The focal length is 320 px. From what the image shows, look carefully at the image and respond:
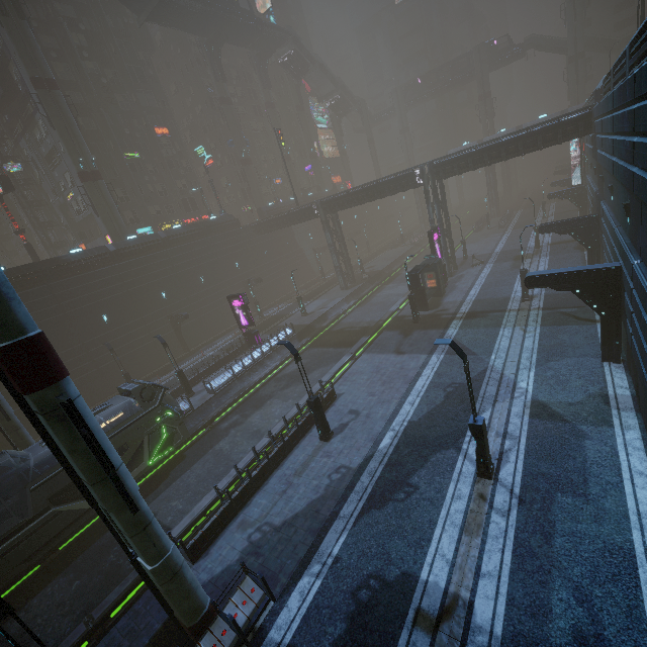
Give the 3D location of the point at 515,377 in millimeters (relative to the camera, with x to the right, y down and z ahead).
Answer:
(10049, 2837, 16969)

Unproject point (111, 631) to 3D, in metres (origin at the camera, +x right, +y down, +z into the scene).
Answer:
(-7.17, 10.42, 10.95)

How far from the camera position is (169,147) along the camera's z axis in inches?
1929

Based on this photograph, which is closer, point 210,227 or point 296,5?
point 210,227

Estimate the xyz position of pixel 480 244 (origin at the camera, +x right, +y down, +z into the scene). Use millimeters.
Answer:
(22308, -11261, 45906)

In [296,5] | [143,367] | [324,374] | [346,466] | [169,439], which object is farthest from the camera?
[296,5]

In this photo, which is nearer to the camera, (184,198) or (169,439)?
(169,439)

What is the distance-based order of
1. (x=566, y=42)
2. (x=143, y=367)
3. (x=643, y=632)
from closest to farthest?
(x=643, y=632)
(x=143, y=367)
(x=566, y=42)

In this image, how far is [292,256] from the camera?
5516 centimetres

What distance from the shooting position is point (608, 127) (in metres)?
16.2

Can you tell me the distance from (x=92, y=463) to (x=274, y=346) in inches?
951

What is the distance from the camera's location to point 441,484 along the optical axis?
1241 cm

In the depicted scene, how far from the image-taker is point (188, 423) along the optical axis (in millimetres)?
23719

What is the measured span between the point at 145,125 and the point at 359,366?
161ft

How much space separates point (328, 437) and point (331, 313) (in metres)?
22.6

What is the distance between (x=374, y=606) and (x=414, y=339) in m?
17.5

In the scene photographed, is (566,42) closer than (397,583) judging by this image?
No

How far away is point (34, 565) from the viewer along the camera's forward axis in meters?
15.7

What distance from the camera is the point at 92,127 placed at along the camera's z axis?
42.5 metres

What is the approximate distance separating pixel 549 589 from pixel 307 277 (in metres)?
52.9

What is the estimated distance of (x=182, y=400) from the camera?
2470 centimetres

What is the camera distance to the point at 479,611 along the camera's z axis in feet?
28.2

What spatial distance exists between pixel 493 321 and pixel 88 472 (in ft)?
78.7
